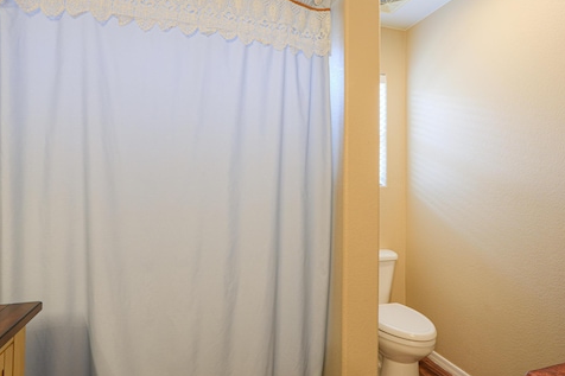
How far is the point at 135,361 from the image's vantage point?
4.39 feet

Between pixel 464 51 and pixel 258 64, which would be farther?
pixel 464 51

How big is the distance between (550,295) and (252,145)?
1593 millimetres

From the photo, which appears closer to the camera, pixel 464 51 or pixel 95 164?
pixel 95 164

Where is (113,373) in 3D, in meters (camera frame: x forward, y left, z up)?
(1.31, 0.61, -0.67)

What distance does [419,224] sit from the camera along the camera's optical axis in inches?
94.4

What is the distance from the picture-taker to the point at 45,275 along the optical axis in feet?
4.13

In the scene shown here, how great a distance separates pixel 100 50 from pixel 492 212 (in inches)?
81.4

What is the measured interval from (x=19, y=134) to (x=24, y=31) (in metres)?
0.36

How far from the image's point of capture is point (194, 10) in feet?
4.44

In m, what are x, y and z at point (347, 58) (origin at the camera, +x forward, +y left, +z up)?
(1.39, -0.28, 0.55)

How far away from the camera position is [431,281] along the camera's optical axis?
2.28 metres

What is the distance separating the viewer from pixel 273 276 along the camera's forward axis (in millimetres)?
1490

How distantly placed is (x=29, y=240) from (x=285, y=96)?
109cm

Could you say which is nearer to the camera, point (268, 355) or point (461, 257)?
point (268, 355)

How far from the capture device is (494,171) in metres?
1.82

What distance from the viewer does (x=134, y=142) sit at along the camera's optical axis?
133 centimetres

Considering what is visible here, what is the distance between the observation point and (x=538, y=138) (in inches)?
62.0

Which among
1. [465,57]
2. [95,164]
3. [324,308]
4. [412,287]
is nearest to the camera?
[95,164]

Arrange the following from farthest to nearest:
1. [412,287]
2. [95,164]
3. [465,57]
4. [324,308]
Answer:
[412,287], [465,57], [324,308], [95,164]

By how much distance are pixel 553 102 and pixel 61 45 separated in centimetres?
212

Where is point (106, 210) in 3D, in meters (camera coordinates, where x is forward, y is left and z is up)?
(1.31, 0.65, -0.08)

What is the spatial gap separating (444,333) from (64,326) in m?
2.13
